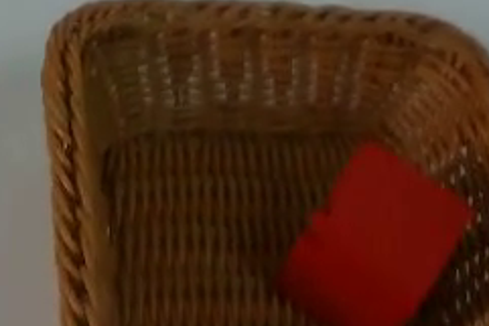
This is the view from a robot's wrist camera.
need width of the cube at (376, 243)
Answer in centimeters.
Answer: Somewhere near 4.8 centimeters.
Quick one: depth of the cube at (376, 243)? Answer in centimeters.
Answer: Approximately 44.8 centimeters.
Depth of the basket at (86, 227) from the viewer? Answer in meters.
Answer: 0.439 meters or so.
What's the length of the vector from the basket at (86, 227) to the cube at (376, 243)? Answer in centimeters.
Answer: It comes to 10.5 centimeters.
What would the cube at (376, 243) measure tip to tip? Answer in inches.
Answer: That's around 2.7 inches.
